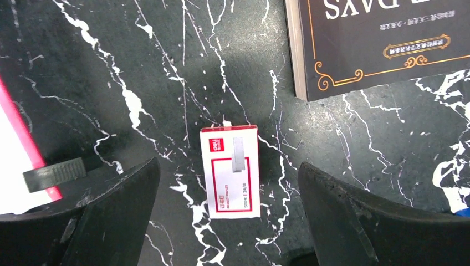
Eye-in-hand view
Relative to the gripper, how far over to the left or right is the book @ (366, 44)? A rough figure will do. Right by 0.08 m.
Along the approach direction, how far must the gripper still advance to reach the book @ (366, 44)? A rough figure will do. About 0.05 m.
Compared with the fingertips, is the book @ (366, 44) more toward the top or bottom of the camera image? Top.
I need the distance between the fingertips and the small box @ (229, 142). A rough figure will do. About 0.02 m.
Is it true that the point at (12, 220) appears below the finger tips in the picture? Yes.
